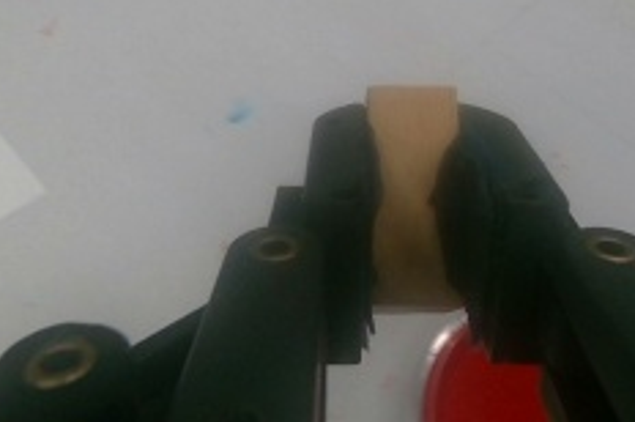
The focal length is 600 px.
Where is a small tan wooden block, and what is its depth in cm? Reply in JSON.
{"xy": [411, 110], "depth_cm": 10.3}
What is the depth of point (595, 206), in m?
0.245
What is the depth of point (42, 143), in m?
0.226
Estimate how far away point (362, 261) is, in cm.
8.0
